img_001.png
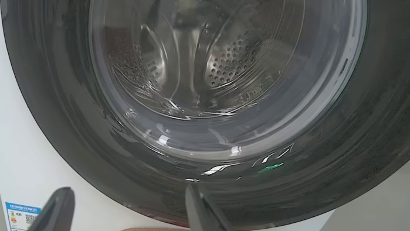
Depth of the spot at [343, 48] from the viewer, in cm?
40.7 cm
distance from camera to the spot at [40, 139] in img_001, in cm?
38.5 cm
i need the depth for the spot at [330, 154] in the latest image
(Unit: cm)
44.0 cm
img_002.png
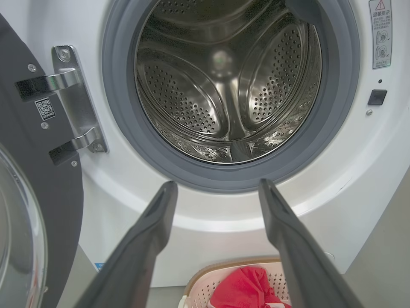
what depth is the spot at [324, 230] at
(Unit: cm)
36.2 cm
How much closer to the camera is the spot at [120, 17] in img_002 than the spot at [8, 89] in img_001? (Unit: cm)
9.2 cm
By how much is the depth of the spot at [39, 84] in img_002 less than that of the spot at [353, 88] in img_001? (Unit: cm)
17.9 cm
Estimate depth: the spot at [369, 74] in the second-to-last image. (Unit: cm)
40.7 cm
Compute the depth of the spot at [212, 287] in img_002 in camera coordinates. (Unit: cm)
41.0 cm
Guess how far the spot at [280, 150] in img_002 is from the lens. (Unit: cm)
35.5 cm
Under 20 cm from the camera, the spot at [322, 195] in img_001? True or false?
False
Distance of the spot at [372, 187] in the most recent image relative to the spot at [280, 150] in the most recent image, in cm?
16.0 cm
